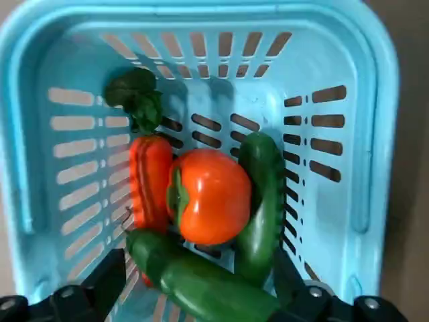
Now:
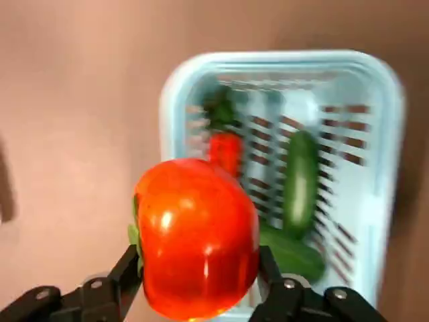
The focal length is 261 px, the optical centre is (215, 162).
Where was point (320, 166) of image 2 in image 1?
[284, 180]
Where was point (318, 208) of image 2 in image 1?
[284, 237]
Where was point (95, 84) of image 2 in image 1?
out of view
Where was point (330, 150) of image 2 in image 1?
[295, 159]
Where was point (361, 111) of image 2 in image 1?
[332, 97]
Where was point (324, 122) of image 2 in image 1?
[287, 120]
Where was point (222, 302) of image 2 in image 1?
moved
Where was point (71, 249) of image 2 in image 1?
out of view
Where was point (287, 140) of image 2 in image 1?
[240, 146]
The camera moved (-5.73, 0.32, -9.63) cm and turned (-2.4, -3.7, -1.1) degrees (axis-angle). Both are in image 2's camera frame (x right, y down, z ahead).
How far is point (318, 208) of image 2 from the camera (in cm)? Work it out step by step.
In image 1: (284, 237)
Lens distortion: small
Without the rotation = (284, 237) rotated by (2.4, 3.7, 1.1) degrees = (300, 228)
Disparity in y = 228 − 208 = 20 px
Pixels from centre = 228 − 162 = 66 px
Depth = (focal length × move down − pixels from centre × move ahead) ÷ disparity = (261 × 0.32 − 66 × (-9.63)) ÷ 20 = (83.52 − (-635.58)) ÷ 20 = 719.1 ÷ 20 = 36.0 cm
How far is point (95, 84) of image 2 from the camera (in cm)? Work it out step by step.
In image 1: out of view, so can't triangulate
Depth by eye ≈ 37.4 cm
